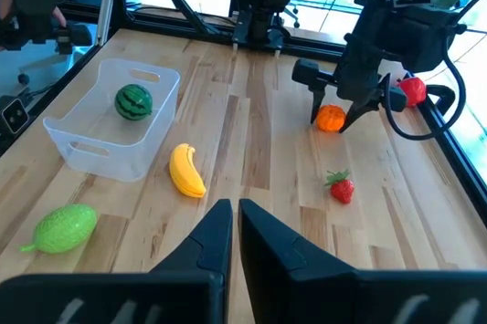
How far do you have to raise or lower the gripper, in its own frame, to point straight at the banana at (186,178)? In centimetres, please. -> down by 11.1 centimetres
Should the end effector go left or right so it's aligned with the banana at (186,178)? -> left
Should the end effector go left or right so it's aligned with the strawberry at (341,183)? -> right
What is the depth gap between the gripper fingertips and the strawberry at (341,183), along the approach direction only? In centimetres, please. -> 29.9 centimetres
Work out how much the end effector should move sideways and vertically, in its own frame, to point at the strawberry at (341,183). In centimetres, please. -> right by 18.6 centimetres, down by 12.9 centimetres
